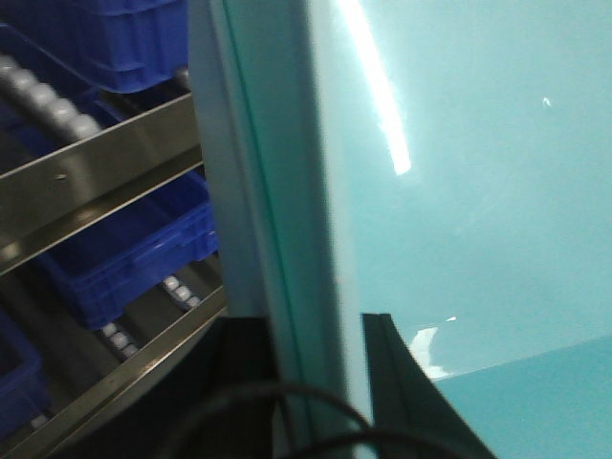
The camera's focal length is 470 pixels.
Please determine how far apart the pale aqua bin at pixel (459, 172) and point (390, 299) are. Answer in inches. Just the number.

2

Please determine how far apart point (439, 48) and point (277, 16) are. Answer in inches. Just the number.

4

Please determine how far apart point (548, 48) and point (509, 53) are. Answer in inches. Just the number.

1

Please determine how far apart point (78, 228) and point (211, 66) are. Answer in inches. Just the number.

16

Could you estimate how far the pale aqua bin at pixel (459, 172) is from the camera (inches)? Just the number.

7

Please identify which of point (439, 48) and point (78, 228) is nearest the camera.

point (439, 48)

Between point (509, 53) and point (211, 66), which is nearer the lens?

point (211, 66)

